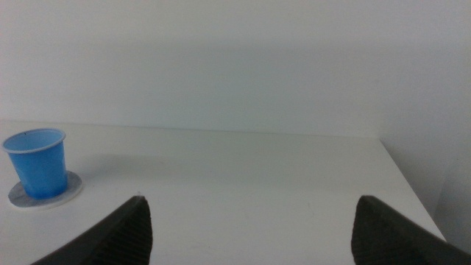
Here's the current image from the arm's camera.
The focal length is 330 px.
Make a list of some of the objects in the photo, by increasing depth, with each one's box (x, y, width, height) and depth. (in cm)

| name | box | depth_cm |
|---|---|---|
| blue plastic cup | [2, 128, 66, 71] | 41.1 |
| gray round coaster | [8, 171, 74, 40] | 44.4 |

